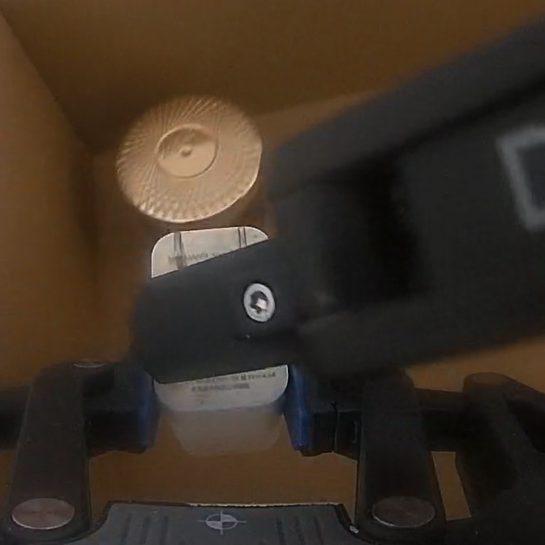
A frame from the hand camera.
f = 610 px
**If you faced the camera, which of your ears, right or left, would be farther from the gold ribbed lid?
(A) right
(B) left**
B

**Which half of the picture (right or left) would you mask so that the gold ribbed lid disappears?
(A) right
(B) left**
B

